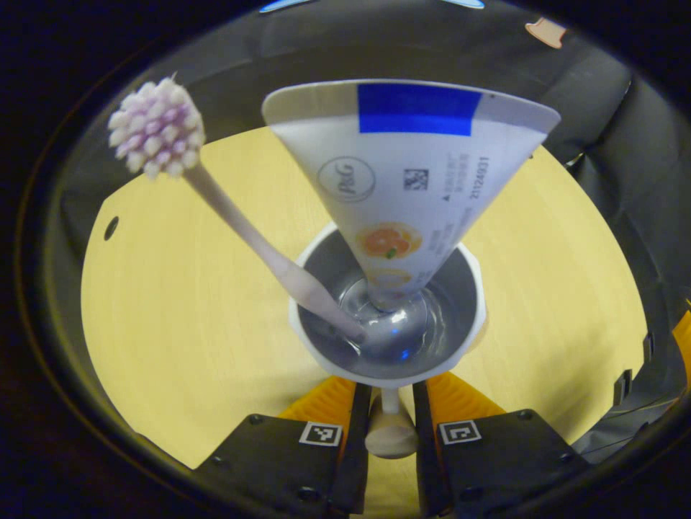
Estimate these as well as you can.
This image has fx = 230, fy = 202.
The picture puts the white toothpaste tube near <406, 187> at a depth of 0.04 m.
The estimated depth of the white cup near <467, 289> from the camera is 0.10 m.
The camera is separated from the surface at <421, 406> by 0.08 m.
